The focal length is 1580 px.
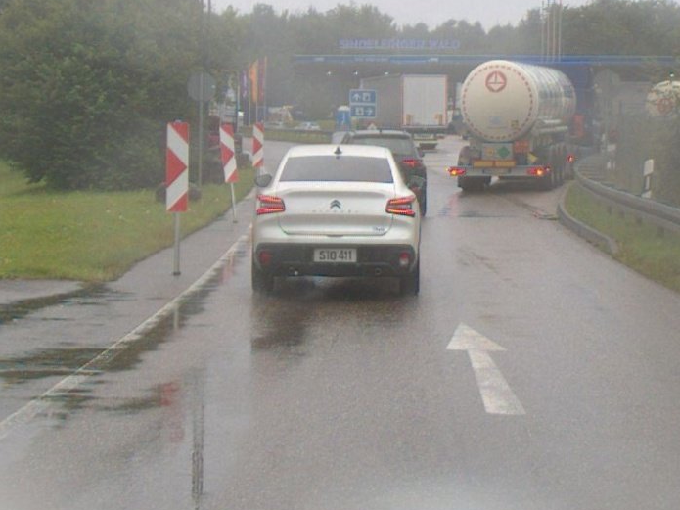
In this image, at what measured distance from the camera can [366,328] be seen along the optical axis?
51.1 ft

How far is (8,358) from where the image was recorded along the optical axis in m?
8.45

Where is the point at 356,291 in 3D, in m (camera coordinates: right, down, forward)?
(0.17, 0.33, 15.57)

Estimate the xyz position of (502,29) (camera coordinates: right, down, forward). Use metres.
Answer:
(4.18, -5.52, 40.27)

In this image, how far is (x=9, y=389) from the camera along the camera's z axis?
8.44m

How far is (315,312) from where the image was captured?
15580 mm

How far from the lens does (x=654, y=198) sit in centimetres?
2321

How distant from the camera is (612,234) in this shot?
23.5 metres

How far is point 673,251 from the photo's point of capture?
20756mm

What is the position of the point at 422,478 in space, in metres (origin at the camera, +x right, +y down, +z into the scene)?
(0.40, 1.03, 7.76)

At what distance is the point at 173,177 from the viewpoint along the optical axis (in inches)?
733

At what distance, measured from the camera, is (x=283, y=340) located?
1551cm
